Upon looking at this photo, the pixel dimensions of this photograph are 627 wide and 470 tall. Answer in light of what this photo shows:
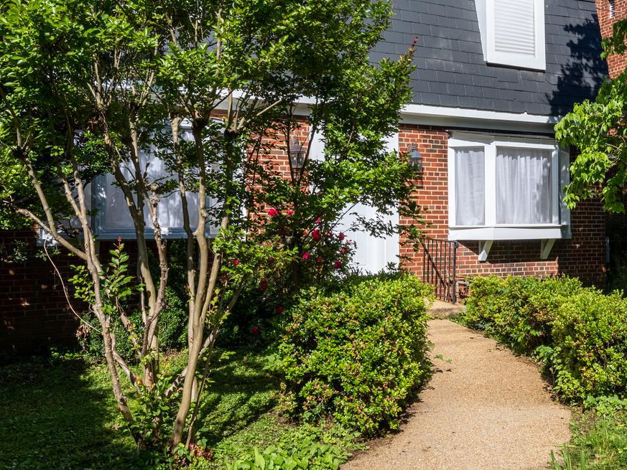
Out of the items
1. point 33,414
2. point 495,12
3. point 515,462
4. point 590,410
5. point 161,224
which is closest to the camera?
point 515,462

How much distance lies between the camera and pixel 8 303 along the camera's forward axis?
8.60m

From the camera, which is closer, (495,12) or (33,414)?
(33,414)

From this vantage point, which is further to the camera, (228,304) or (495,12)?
(495,12)

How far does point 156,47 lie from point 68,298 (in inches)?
169

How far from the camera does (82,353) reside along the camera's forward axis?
8478mm

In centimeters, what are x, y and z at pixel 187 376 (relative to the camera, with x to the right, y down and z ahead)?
(-85, 100, 473)

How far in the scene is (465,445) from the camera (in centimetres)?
486

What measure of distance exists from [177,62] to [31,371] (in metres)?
5.27

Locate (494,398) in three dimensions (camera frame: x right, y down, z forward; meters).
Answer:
(1.75, 1.55, 5.90)

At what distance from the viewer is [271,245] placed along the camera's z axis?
15.5ft

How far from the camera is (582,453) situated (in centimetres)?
430

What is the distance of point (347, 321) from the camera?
16.8 ft

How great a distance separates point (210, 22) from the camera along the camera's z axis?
4.55 meters

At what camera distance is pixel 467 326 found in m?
8.72

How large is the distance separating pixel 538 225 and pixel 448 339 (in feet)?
14.0

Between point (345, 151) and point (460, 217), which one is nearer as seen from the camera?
point (345, 151)

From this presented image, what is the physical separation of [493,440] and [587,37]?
1032cm

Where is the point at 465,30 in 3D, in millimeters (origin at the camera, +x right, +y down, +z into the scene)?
(2901, -3851, 11422)

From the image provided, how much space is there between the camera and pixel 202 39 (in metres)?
4.62

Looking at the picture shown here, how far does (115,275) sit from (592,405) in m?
4.09

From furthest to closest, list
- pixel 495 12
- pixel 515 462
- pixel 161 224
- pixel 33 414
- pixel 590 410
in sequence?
pixel 495 12, pixel 161 224, pixel 33 414, pixel 590 410, pixel 515 462

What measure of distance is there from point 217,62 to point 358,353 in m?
2.46
